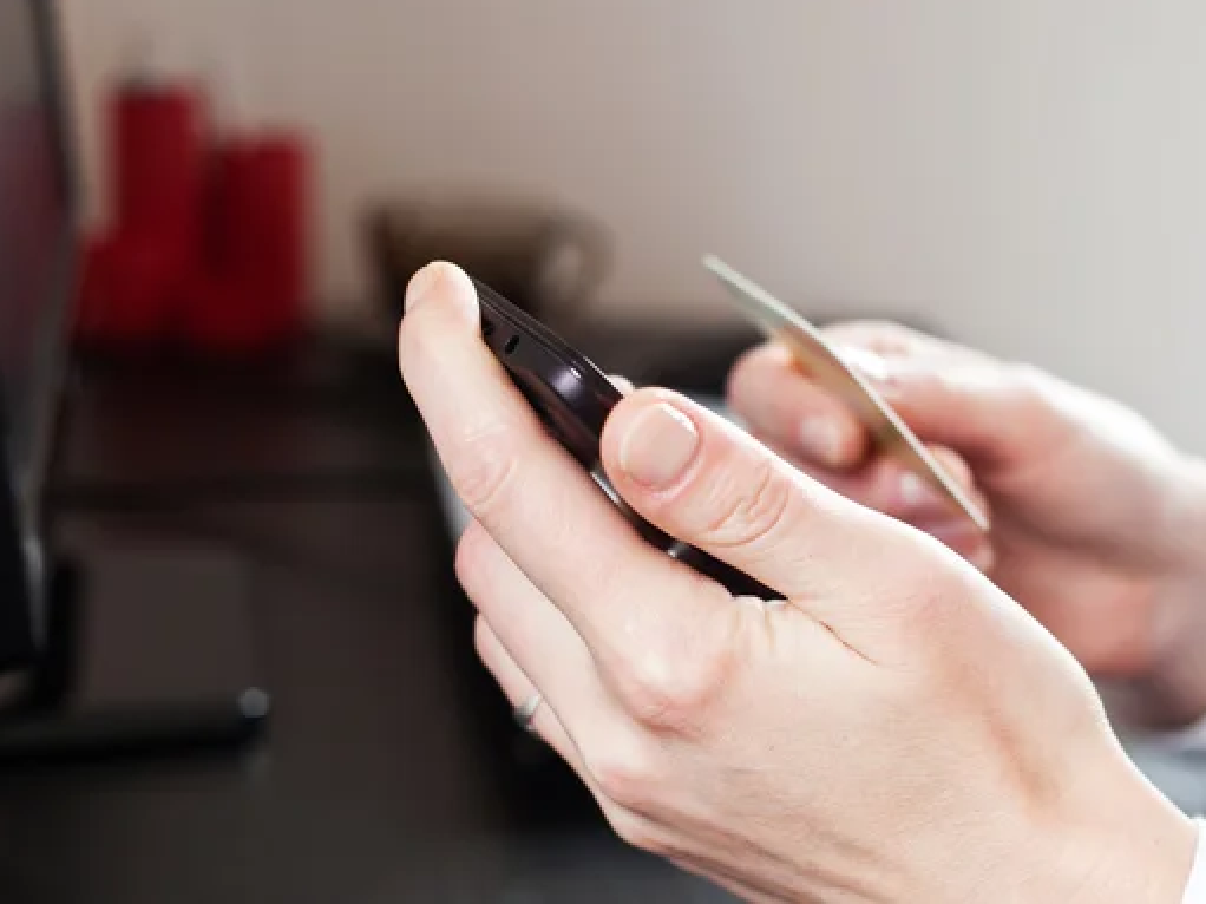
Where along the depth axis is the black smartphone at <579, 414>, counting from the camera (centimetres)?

44.2 cm

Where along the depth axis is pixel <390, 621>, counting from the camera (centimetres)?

67.8 cm

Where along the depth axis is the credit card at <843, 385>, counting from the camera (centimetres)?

56.7 cm

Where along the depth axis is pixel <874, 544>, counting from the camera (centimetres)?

44.4 cm

